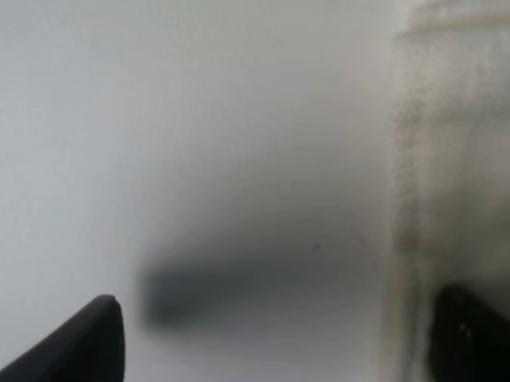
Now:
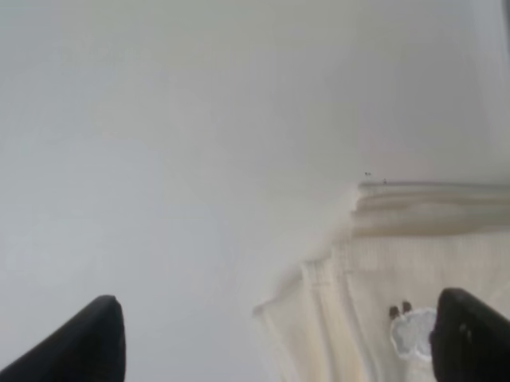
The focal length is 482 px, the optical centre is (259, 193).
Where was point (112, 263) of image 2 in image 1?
out of view
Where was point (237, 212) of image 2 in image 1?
out of view
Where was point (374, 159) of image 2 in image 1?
out of view
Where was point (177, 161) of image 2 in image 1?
out of view
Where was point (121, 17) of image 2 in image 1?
out of view
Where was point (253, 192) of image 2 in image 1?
out of view
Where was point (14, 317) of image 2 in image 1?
out of view
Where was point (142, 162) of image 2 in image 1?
out of view
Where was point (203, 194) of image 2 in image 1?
out of view
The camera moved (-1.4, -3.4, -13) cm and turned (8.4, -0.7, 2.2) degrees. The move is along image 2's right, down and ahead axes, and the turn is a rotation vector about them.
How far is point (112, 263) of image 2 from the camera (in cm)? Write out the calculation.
In image 1: out of view, so can't triangulate
Estimated depth ~ 23.4 cm
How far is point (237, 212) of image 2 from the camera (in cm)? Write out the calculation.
In image 1: out of view, so can't triangulate
Estimated depth ~ 22.2 cm
